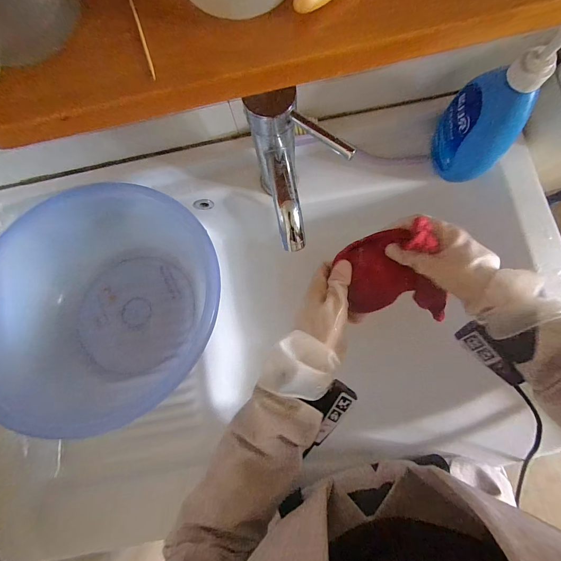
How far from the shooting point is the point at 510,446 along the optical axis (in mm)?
379

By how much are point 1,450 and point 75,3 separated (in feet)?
1.721

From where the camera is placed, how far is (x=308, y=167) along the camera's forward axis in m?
0.501

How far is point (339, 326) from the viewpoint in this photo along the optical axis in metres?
0.325

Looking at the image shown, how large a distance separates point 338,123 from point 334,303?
0.314 meters

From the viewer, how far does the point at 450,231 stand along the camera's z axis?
30.7cm

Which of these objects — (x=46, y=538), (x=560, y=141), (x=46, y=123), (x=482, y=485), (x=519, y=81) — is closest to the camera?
(x=46, y=123)

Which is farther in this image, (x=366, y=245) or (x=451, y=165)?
(x=451, y=165)

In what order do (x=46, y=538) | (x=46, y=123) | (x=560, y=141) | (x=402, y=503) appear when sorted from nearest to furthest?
(x=46, y=123) → (x=402, y=503) → (x=560, y=141) → (x=46, y=538)

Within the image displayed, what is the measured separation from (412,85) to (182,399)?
1.837ft

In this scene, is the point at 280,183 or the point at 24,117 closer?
the point at 24,117

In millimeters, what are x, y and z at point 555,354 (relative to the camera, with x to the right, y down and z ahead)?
(243, 65, 253)

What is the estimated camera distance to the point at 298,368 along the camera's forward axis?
0.297 meters

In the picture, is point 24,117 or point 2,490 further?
point 2,490

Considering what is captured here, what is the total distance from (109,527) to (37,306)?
0.390m

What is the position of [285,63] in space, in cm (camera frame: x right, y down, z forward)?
(0.3, -13.0, 17.6)

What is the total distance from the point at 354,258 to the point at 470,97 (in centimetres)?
23.7

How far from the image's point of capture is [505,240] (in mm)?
408

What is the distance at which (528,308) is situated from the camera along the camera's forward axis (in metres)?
0.261

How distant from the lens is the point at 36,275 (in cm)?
45.1

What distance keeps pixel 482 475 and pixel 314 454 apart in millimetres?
203

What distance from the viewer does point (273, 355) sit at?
11.86 inches

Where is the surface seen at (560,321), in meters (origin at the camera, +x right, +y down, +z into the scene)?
(0.251, 0.036, 0.255)
